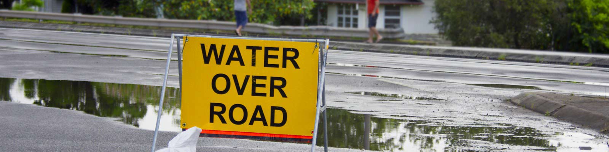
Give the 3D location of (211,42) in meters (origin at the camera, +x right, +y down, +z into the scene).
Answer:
(-0.69, -0.25, 5.34)

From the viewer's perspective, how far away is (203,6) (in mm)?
27750

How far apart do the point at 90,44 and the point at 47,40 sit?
1.65m

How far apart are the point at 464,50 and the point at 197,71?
1301 cm

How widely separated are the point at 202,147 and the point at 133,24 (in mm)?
18044

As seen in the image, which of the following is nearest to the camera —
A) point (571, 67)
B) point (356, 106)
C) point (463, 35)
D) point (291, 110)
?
point (291, 110)

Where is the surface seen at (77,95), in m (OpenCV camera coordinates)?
(-2.75, 0.24, 8.68)

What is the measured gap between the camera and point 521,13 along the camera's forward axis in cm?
3500

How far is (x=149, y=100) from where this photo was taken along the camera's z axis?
8508 mm

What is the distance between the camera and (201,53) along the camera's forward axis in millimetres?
5375

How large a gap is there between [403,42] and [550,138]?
1521 centimetres

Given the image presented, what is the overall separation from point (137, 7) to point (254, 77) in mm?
25617

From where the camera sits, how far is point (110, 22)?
2355cm

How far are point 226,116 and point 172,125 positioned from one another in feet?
5.71

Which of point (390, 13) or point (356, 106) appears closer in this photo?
point (356, 106)

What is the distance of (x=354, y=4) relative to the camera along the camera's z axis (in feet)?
149

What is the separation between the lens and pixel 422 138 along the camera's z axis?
659cm

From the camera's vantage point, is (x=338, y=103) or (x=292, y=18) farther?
(x=292, y=18)

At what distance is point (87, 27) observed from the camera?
21.6 meters

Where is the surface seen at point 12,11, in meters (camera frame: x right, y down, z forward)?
(-10.08, -2.24, 24.78)

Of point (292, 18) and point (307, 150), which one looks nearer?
point (307, 150)

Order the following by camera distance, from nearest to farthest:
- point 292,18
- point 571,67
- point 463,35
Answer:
point 571,67, point 463,35, point 292,18

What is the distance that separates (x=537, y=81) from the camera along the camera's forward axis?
39.1 feet
